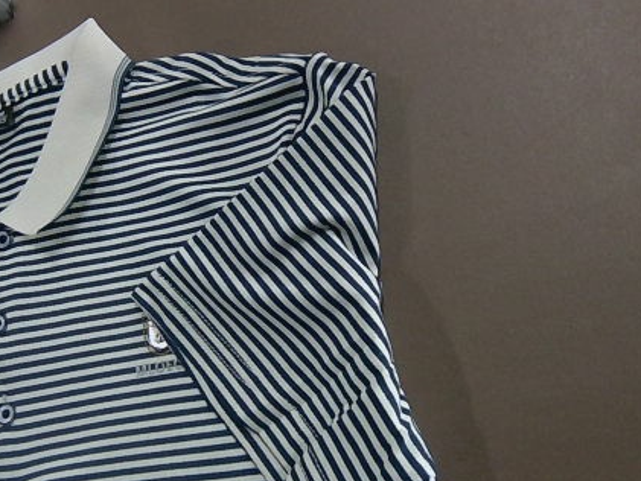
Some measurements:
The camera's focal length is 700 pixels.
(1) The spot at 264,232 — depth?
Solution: Looks like 34 centimetres.
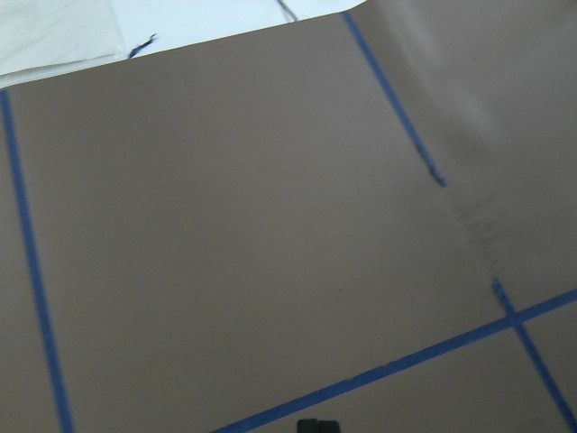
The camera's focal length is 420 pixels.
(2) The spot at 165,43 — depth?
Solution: Looks like 61 centimetres.
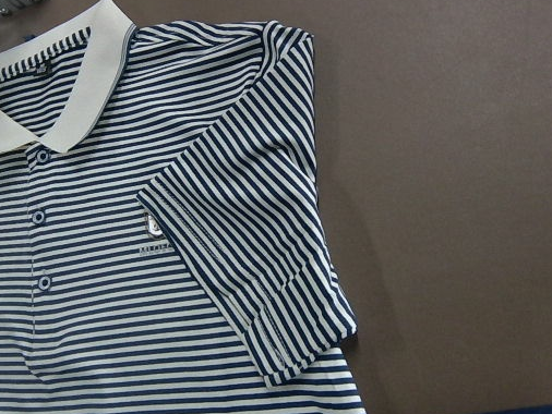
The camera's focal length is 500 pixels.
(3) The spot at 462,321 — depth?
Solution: Looks like 28 centimetres.
